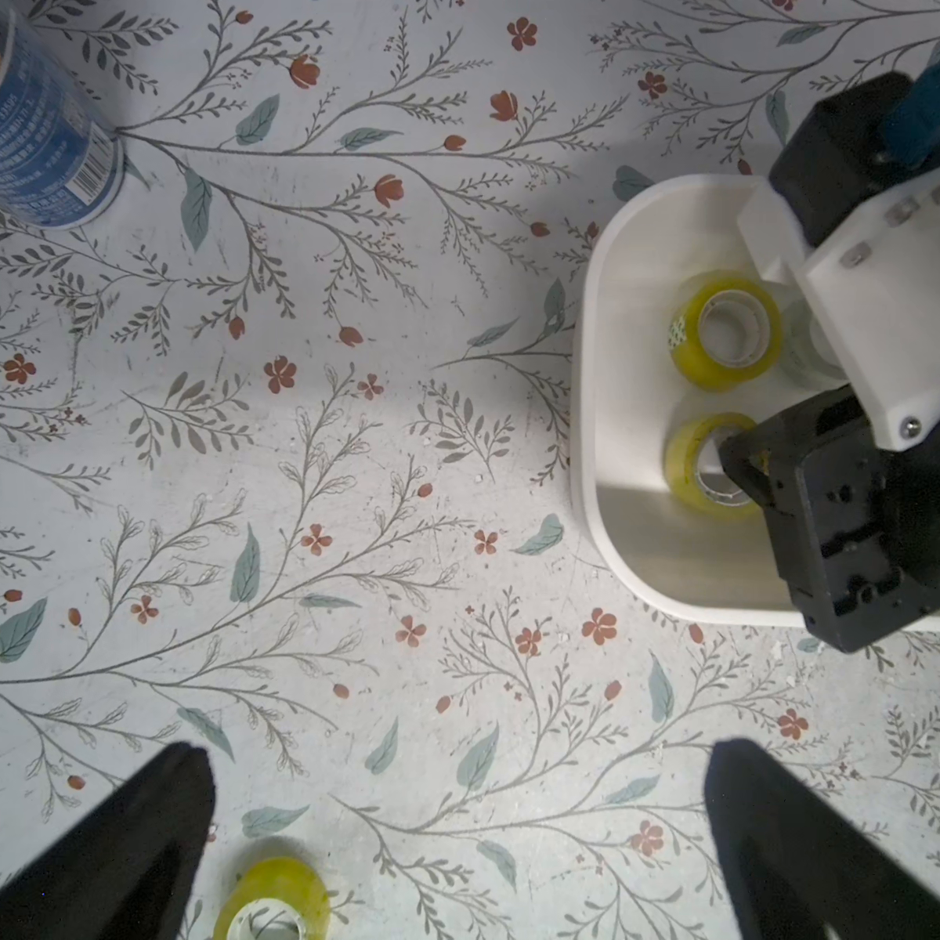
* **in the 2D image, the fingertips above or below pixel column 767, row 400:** Below.
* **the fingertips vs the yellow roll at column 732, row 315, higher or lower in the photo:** Lower.
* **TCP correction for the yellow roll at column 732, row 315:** Right by 138 millimetres; up by 34 millimetres.
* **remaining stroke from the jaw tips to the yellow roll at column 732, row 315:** 201 millimetres.
